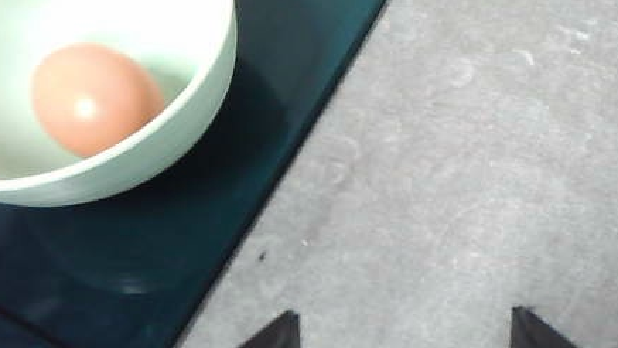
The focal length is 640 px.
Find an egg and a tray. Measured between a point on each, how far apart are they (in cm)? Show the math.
Egg: at (96, 96), depth ≈ 23.4 cm
Tray: at (84, 292), depth ≈ 24.5 cm
Offset in the image plane ≈ 7.4 cm
Depth offset = 24.5 - 23.4 = 1.1 cm
Total distance = sqrt(offset in the image plane^2 + depth offset^2) = sqrt(7.4^2 + 1.1^2) = 7.5 cm
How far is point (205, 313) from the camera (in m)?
0.242
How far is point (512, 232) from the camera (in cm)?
25.0
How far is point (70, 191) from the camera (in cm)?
20.9
